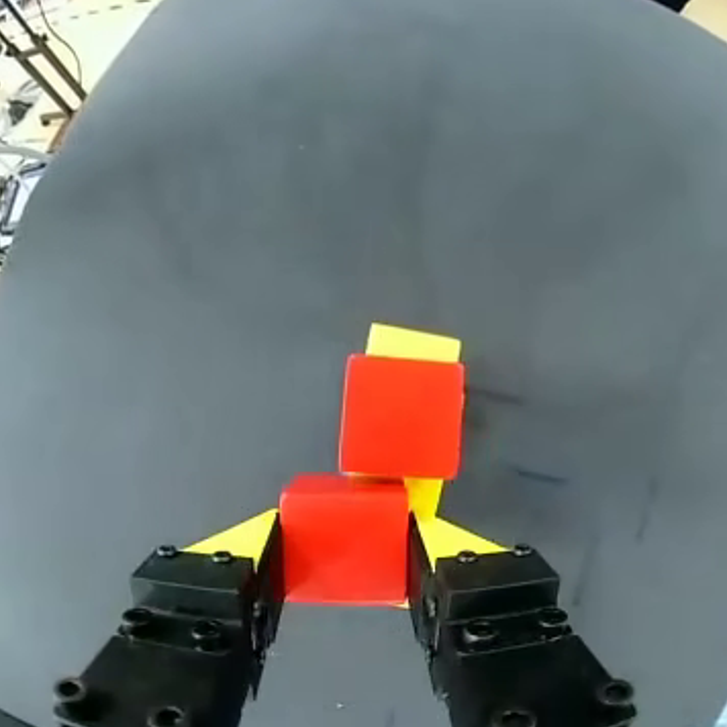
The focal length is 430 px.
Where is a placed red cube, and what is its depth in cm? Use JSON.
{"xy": [403, 405], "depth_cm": 10.7}
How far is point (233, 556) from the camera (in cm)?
8.3
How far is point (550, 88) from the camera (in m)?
0.254
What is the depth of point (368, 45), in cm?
27.0
